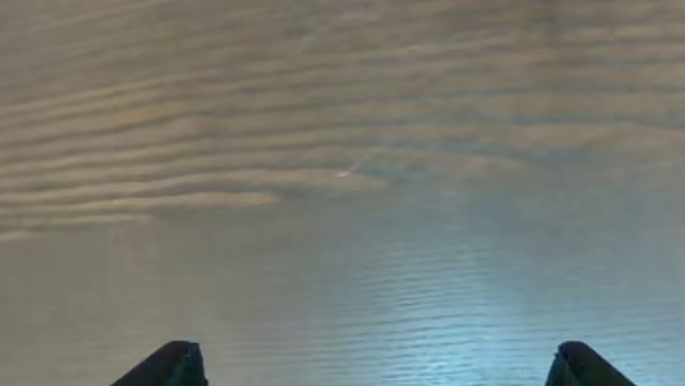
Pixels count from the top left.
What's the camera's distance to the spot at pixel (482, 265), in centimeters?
33.6 centimeters or so.
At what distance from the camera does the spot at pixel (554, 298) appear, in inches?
13.0 inches.
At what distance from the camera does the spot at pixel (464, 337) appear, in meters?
Its depth is about 0.341 meters.
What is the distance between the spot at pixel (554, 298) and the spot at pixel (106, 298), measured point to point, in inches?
My estimate is 10.1 inches.
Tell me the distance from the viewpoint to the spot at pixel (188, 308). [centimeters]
Its depth is about 37.5 centimeters.
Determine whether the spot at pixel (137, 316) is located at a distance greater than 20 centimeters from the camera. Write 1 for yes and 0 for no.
1
